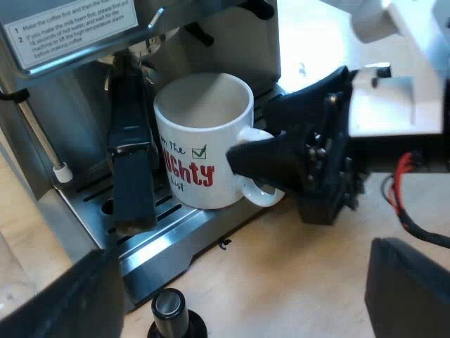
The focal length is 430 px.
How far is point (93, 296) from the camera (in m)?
0.098
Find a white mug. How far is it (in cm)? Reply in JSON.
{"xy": [204, 130], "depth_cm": 31.4}
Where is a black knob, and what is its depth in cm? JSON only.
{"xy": [169, 310], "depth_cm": 30.4}
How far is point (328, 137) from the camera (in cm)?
26.1
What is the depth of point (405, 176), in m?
0.485
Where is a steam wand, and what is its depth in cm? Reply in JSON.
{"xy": [42, 141], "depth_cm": 34.5}
